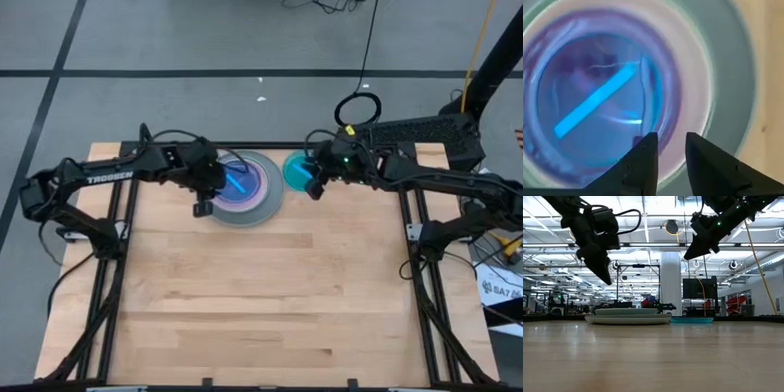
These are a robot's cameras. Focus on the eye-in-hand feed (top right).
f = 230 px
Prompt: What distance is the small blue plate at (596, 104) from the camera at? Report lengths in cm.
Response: Depth: 21 cm.

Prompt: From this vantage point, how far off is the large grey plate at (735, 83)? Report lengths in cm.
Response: Its depth is about 20 cm.

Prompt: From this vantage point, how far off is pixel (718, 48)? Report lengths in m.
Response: I'd estimate 0.21 m.

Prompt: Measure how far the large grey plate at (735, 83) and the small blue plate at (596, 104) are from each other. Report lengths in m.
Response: Approximately 0.13 m.

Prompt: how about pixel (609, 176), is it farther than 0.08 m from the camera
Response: No

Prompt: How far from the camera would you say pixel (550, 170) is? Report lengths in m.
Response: 0.20 m.

